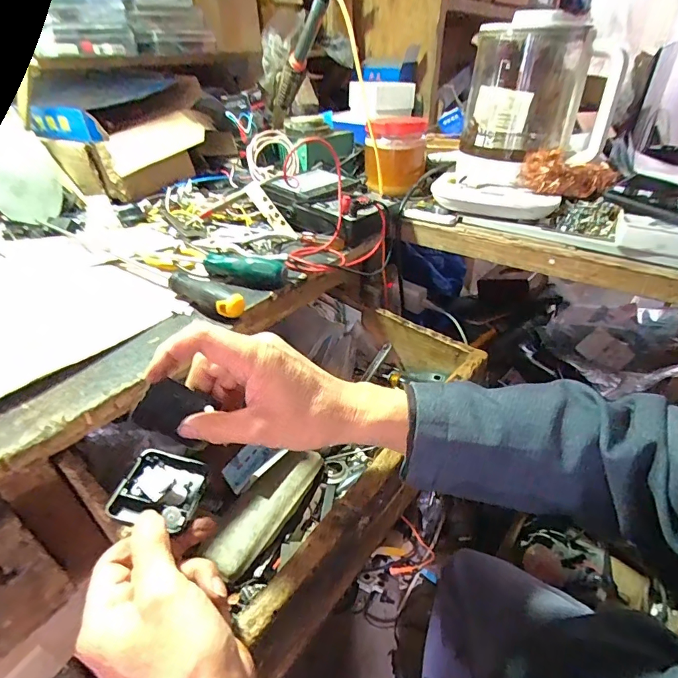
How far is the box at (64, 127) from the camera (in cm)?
63.4
